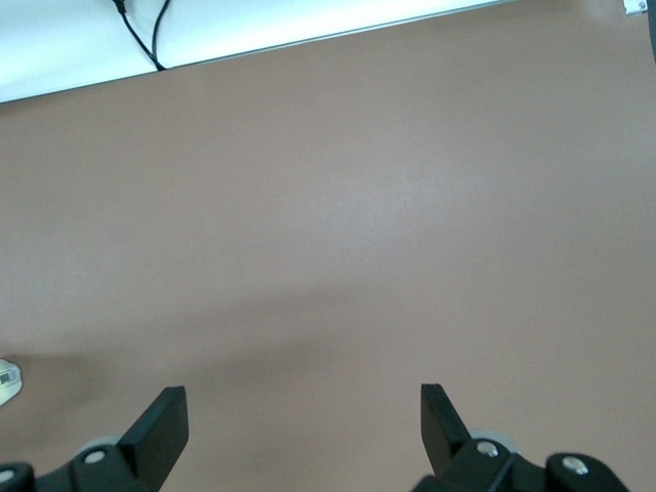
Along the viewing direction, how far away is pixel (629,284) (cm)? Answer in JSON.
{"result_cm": 63.8}
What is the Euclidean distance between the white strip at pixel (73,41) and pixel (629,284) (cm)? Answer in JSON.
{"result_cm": 97.1}
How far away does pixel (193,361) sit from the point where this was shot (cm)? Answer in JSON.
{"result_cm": 64.0}
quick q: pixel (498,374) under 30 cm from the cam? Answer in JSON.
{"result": false}
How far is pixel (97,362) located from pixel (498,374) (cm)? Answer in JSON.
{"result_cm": 65.1}
